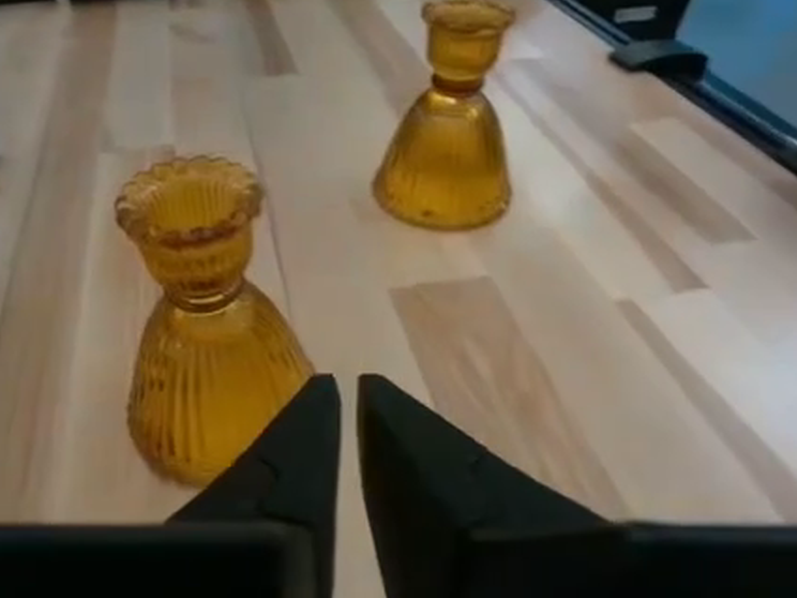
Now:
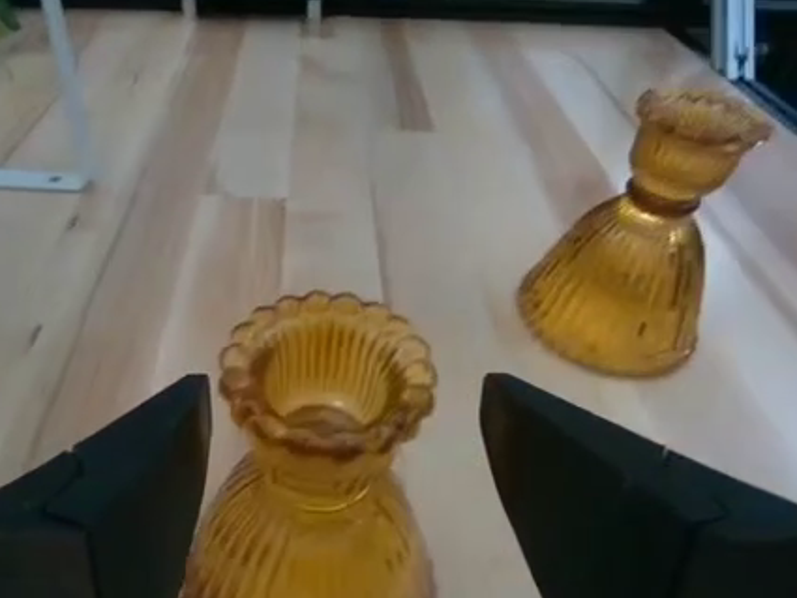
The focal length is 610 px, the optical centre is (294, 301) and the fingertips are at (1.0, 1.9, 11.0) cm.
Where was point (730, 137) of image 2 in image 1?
[482, 24]
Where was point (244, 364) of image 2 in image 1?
[133, 207]
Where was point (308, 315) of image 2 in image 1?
[176, 176]
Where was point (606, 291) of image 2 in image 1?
[433, 164]
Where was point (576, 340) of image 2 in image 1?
[417, 209]
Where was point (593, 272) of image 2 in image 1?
[421, 153]
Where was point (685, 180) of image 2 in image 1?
[467, 65]
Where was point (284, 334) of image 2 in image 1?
[161, 191]
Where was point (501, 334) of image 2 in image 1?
[361, 216]
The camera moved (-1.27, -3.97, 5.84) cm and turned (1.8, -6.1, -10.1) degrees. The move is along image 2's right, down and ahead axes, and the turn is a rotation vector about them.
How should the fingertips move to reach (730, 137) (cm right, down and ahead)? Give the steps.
Match in image 1: (482, 24)
Lens distortion: small
With the camera's turn undone = (482, 24) rotated by (-1.8, 6.1, 10.1) degrees = (599, 79)
Parallax in x = 599 - 730 = -131 px
Pixels from centre = 599 - 294 = 305 px
Depth = (focal length * move right - pixels from centre * move ahead) / parallax = (610 * (-1.27) - 305 * 5.84) / (-131) = (-774.7 - 1781.2) / (-131) = -2555.9 / (-131) = 19.5 cm
Right of the camera ~ 14.1 cm
Down from the camera ~ -5.3 cm
From the fingertips = (right, down, depth) - fingertips = (14.1, -5.3, 19.5) - (1.0, 1.9, 11.0) = (13.1, -7.2, 8.5) cm
Between the fingers? no
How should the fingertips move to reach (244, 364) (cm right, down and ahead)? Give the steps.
Match in image 1: (133, 207)
Lens distortion: small
With the camera's turn undone = (133, 207) rotated by (-1.8, 6.1, 10.1) degrees = (218, 208)
Parallax in y = 208 - 364 = -156 px
Pixels from centre = 208 - 301 = -93 px
Depth = (focal length * move down - pixels from centre * move ahead) / parallax = (610 * (-3.97) - (-93) * 5.84) / (-156) = (-2421.7 - (-543.12)) / (-156) = -1878.58 / (-156) = 12.0 cm
Right of the camera = (x - centre x) * depth / focal length = (244 - 294) * 12.0 / 610 = -1.0 cm
Down from the camera = (y - centre y) * depth / focal length = (364 - 301) * 12.0 / 610 = 1.2 cm
From the fingertips = (right, down, depth) - fingertips = (-1.0, 1.2, 12.0) - (1.0, 1.9, 11.0) = (-2.0, -0.7, 1.0) cm
Between the fingers? maybe
